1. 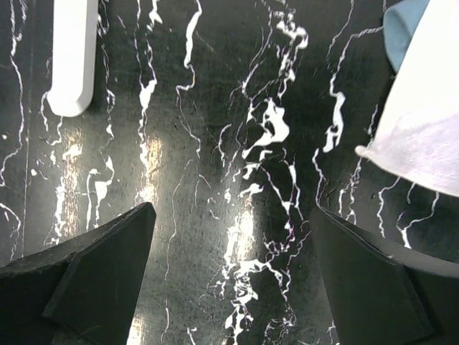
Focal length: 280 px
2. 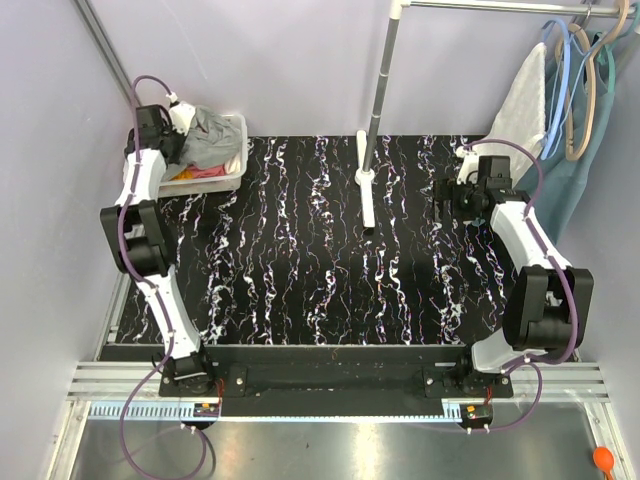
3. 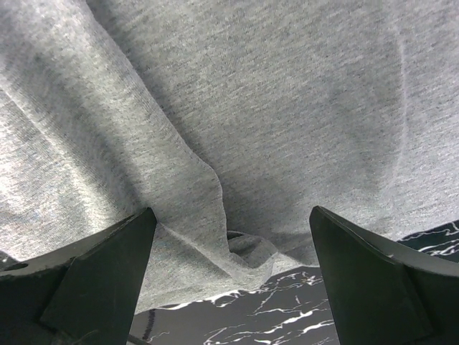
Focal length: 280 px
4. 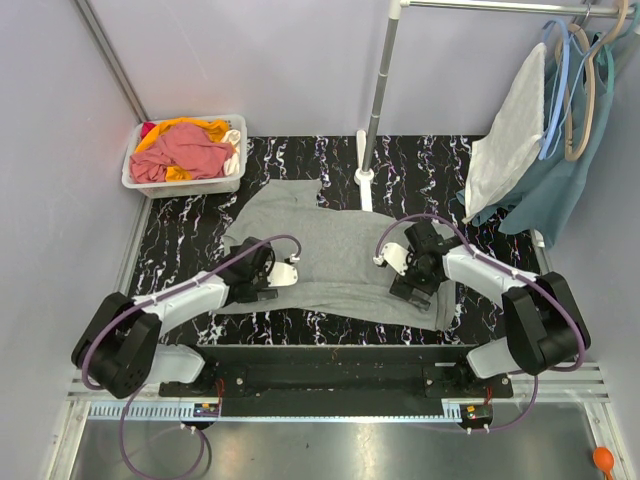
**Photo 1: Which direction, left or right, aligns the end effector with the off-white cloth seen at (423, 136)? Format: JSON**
{"result": "right"}

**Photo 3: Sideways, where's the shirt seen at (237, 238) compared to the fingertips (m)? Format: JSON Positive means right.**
{"right_m": 0.004}

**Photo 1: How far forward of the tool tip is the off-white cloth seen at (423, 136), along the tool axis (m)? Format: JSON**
{"result_m": 0.060}

